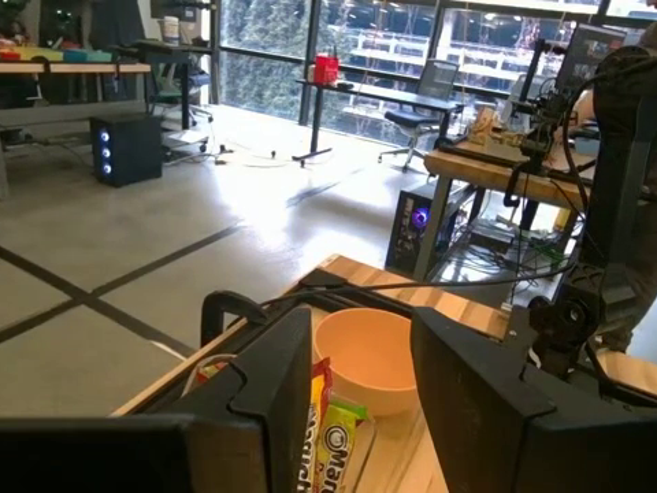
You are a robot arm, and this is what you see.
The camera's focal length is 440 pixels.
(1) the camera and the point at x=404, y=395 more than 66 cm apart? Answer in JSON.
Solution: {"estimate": false}
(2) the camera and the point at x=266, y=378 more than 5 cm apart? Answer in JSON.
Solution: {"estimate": true}
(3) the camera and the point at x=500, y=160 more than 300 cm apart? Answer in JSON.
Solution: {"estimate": false}
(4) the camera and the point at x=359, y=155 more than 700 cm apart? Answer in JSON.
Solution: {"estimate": false}
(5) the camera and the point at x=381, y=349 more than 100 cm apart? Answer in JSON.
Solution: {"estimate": false}
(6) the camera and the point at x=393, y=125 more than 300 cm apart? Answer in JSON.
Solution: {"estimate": true}
